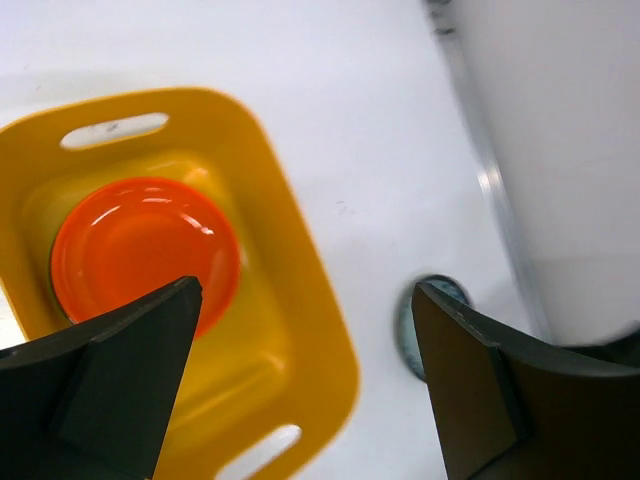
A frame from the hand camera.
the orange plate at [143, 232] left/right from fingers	Left 14.7 cm.
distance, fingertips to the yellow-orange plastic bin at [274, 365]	30.4 cm.
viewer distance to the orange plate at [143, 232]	33.7 cm.
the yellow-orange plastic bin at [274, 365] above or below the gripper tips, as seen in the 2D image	Below.
